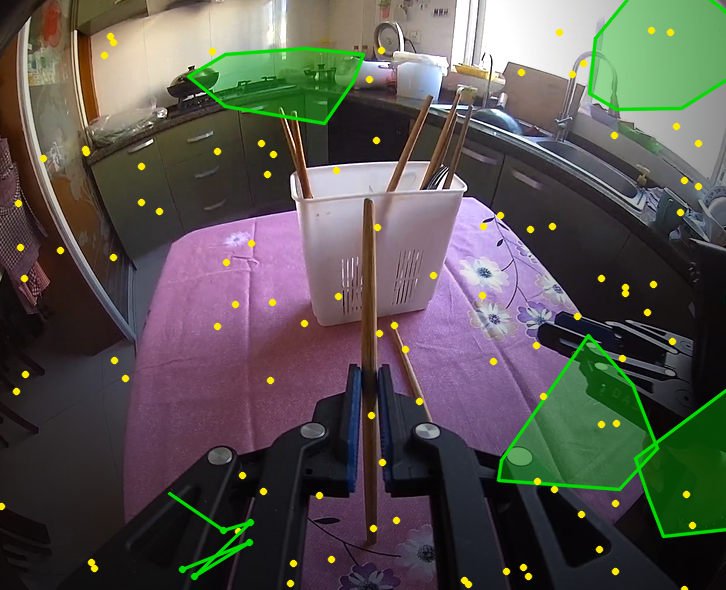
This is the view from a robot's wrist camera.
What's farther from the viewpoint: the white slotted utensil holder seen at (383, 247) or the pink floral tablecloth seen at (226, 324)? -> The pink floral tablecloth
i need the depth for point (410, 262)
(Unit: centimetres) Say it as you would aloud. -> Twenty-seven centimetres
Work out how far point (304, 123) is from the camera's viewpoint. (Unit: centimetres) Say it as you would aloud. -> One hundred fifty-four centimetres
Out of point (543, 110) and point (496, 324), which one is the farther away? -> Point (543, 110)
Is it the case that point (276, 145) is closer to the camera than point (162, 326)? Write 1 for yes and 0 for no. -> 0
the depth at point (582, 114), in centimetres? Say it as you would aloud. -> Seventy-six centimetres
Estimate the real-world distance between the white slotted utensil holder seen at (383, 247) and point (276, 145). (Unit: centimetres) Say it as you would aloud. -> One hundred sixty-four centimetres
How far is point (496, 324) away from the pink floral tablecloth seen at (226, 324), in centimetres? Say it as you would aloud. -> Thirty-two centimetres
